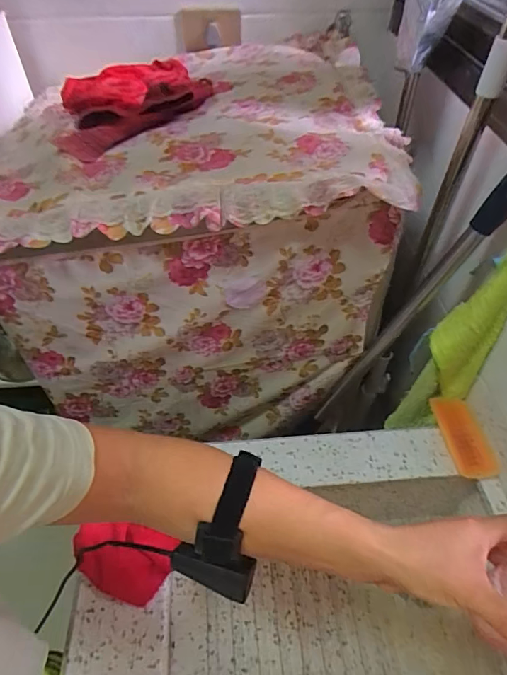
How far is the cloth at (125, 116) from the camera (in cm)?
67.4
